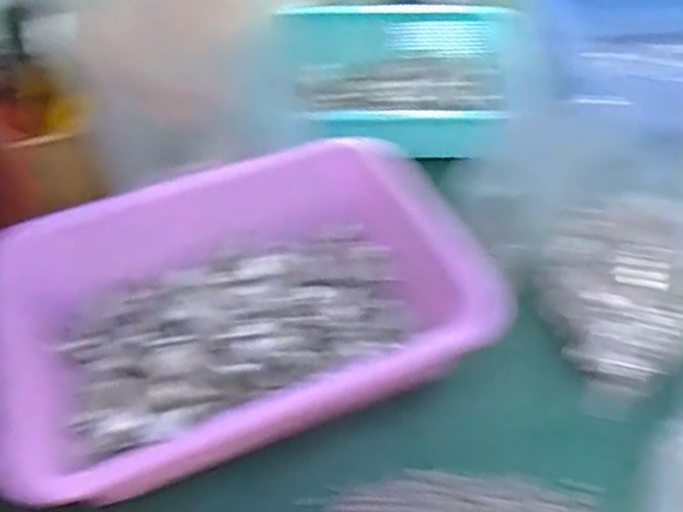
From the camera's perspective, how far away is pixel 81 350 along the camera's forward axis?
20.66 inches

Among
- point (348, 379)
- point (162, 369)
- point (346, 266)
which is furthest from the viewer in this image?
point (346, 266)

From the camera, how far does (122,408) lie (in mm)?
482

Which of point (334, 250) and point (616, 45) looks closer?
point (334, 250)

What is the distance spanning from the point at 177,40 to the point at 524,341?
0.469 metres

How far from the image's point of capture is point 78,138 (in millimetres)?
607

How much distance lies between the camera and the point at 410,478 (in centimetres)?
47.6

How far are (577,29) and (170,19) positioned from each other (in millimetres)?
429

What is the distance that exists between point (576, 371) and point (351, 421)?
16.7 centimetres

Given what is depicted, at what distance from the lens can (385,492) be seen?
0.468 m

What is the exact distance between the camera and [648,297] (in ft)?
1.670

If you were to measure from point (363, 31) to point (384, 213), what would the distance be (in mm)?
244

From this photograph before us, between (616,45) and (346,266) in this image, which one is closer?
(346,266)

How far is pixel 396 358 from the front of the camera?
18.18 inches

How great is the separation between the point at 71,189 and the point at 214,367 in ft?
0.722

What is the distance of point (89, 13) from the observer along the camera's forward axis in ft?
2.222

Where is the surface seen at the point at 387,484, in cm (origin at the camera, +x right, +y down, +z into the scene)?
(3.0, 14.8, 47.2)

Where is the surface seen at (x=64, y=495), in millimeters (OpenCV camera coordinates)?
(-146, 127, 394)

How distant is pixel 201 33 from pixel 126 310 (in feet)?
1.142

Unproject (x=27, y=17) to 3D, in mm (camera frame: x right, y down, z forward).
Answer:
(-267, -203, 618)

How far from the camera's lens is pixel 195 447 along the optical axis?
423mm

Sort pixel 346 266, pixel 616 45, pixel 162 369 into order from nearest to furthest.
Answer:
pixel 162 369 → pixel 346 266 → pixel 616 45

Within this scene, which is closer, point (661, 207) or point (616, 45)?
point (661, 207)
